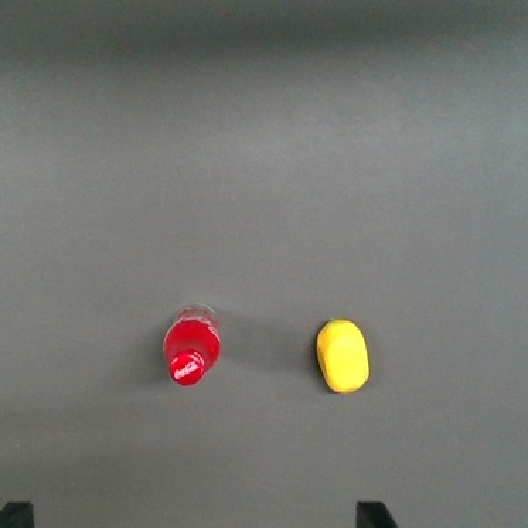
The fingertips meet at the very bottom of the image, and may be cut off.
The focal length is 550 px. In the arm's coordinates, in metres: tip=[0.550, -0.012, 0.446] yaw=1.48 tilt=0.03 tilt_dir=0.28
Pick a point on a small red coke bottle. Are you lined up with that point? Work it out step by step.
Small red coke bottle: at (193, 337)
Going straight down, the gripper lands at: (211, 308)
Gap right in the picture: about -0.014 m
Gap up in the picture: about -0.008 m
Picture right, in the arm's axes = (cos(yaw), sin(yaw)) = (cos(1.48), sin(1.48)) = (0.091, 0.996)
Picture up, in the arm's axes = (-sin(yaw), cos(yaw)) = (-0.996, 0.091)
Move = gap right * picture right + gap up * picture up = -0.014 * (0.091, 0.996) + (-0.008) * (-0.996, 0.091) = (0.007, -0.015) m
Target = tip + move = (0.550, -0.012) + (0.007, -0.015) = (0.557, -0.027) m
Length of the move = sqrt(0.007^2 + (-0.015)^2) = 0.017 m
Lined up (within 0.02 m)? 0.017 < 0.02, so yes
